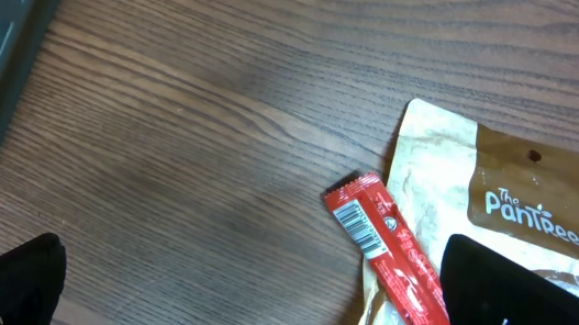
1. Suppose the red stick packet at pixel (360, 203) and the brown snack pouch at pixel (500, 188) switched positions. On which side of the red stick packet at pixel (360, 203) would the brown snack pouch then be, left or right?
Left
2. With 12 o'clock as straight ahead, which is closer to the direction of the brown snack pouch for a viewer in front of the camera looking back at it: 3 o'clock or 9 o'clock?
9 o'clock
